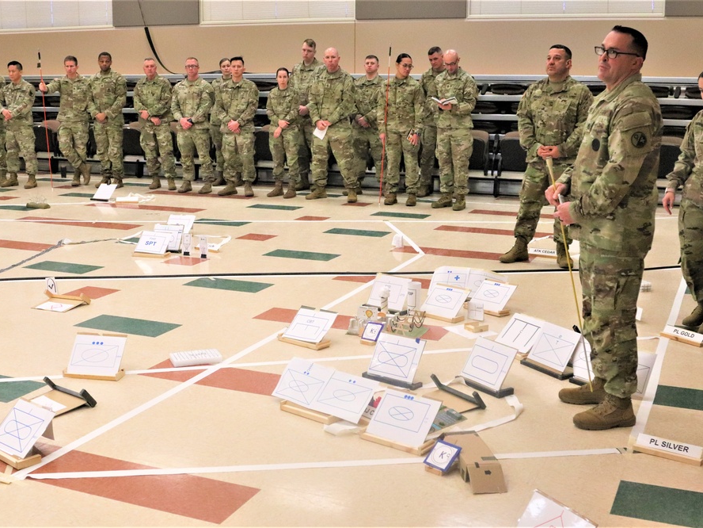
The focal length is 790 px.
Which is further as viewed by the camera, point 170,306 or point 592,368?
point 170,306

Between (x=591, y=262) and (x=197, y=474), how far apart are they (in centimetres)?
178

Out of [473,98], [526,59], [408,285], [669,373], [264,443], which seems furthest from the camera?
[526,59]

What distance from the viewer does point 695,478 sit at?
289 cm

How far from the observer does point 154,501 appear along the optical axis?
8.63ft

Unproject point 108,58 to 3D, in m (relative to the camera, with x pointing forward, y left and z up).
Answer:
(11.07, 3.44, 2.91)

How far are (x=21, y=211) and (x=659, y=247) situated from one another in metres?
7.01

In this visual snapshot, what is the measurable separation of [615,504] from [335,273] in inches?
142

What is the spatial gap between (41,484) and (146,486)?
374 mm

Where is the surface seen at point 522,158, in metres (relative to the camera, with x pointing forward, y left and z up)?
(10.86, -2.36, 1.45)

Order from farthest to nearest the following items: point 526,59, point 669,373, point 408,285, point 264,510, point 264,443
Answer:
point 526,59, point 408,285, point 669,373, point 264,443, point 264,510

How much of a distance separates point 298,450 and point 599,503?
1.11 metres

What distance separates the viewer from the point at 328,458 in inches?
117

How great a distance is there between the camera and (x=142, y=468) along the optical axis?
2.85 metres

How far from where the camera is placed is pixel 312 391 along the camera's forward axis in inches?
133

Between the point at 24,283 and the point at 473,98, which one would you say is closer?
the point at 24,283

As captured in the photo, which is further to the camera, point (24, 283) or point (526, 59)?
point (526, 59)

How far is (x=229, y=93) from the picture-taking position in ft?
34.2

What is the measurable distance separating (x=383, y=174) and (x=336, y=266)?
4896 millimetres

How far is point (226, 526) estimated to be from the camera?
2.49 m

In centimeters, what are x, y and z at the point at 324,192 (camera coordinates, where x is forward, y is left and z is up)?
(1048, 35, 96)

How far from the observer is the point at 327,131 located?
9.96m

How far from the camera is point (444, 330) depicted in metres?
4.66
